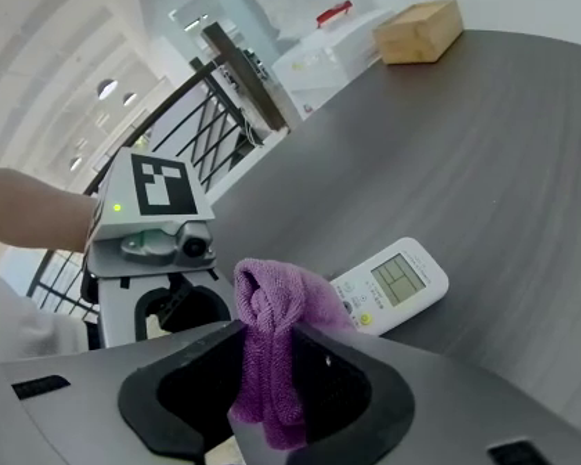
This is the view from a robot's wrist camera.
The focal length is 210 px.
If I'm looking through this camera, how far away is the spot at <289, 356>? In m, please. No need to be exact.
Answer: 0.10 metres
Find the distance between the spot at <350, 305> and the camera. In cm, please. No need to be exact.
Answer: 15 centimetres
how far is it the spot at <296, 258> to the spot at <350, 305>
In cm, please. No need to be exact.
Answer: 8 centimetres
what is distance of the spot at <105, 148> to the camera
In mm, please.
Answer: 3670 millimetres
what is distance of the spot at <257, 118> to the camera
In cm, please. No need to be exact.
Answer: 198 centimetres
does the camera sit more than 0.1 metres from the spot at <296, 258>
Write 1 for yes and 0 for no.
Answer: 1
